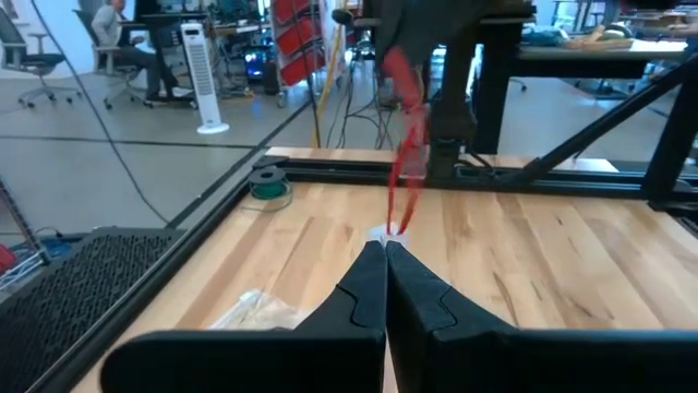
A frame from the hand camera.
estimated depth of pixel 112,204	221.3 cm
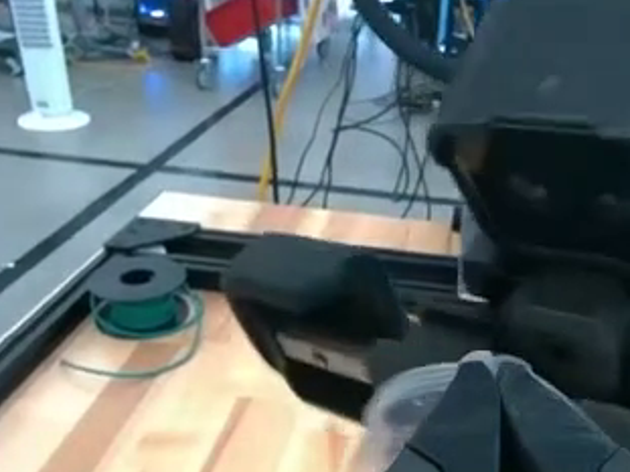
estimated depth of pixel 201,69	401.7 cm
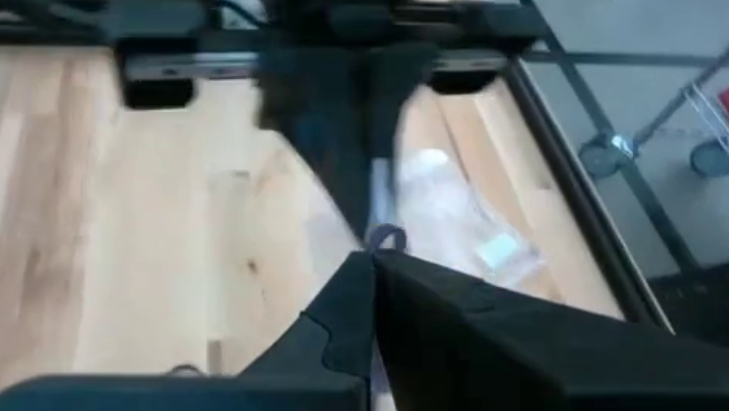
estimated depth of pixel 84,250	38.2 cm
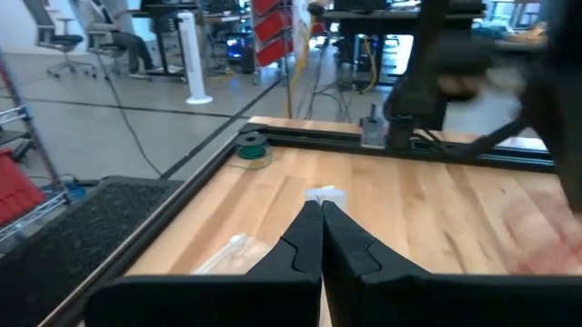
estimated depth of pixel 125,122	295.9 cm
